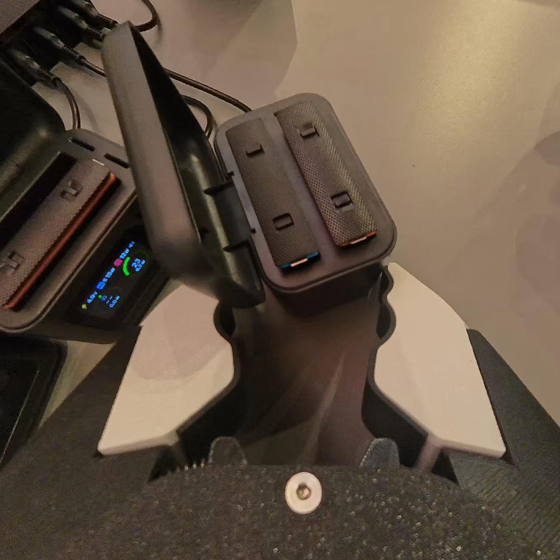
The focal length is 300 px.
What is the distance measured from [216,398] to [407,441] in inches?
1.72

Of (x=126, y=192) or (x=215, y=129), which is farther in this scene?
(x=215, y=129)

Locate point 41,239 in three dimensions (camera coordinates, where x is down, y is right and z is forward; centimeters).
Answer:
(-1.3, -7.8, 10.9)

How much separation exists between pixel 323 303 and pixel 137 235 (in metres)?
0.08

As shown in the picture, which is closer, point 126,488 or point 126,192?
point 126,488

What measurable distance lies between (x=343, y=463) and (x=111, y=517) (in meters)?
0.10

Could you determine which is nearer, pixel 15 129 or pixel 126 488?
pixel 126 488

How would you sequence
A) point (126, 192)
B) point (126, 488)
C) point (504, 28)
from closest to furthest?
1. point (126, 488)
2. point (126, 192)
3. point (504, 28)

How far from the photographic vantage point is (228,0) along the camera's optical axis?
216 mm

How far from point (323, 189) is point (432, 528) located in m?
0.09

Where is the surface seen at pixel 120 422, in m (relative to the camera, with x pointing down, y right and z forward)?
(0.030, -0.033, 0.066)

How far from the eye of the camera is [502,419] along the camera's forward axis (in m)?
0.06

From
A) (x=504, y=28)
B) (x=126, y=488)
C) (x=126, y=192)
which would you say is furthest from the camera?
(x=504, y=28)

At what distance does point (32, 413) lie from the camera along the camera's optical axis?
0.14 meters

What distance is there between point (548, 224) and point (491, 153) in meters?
0.05

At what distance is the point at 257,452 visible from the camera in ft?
0.42

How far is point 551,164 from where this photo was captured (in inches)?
5.67

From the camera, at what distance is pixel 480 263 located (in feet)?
0.45

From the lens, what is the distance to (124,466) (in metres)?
0.06

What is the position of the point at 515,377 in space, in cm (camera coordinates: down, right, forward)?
(2.4, 5.9, 6.8)

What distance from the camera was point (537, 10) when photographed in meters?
0.17

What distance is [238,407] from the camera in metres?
0.08

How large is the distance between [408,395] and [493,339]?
0.09 metres
